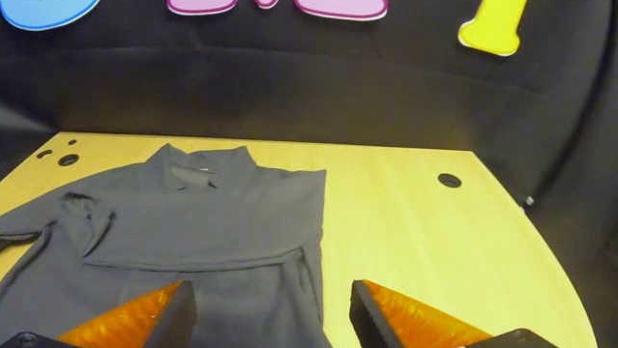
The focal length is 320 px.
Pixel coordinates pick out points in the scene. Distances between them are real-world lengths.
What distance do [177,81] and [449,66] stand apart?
575mm

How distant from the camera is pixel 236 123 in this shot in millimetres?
676

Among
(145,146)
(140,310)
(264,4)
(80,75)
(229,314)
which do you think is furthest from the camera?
(145,146)

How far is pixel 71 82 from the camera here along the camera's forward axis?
1.759 feet

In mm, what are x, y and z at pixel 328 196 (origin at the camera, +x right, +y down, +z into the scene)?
(37, 48, 577)

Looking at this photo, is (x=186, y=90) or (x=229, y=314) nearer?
(x=229, y=314)

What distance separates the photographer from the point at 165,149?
1.992 ft

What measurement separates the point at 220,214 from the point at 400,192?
34.8cm

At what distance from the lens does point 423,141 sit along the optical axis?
2.430ft

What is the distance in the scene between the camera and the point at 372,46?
21.20 inches

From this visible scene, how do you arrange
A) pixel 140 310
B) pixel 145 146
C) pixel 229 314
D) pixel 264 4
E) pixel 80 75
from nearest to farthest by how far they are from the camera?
pixel 140 310
pixel 229 314
pixel 264 4
pixel 80 75
pixel 145 146

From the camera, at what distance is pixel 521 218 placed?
538 mm

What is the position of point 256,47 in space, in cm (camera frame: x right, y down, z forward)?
(-9.2, -26.6, 52.7)

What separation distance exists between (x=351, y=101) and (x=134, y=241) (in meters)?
0.516

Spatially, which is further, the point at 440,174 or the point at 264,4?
the point at 440,174

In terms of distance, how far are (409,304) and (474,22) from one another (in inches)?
24.63

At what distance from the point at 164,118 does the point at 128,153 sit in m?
0.131

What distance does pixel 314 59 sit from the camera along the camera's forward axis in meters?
0.556

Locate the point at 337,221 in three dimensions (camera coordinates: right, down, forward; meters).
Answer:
(0.049, 0.092, 0.519)

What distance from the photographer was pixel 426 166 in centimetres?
69.4

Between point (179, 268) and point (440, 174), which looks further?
point (440, 174)

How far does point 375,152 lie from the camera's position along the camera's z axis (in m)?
0.737

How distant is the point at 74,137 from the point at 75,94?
18.3 centimetres
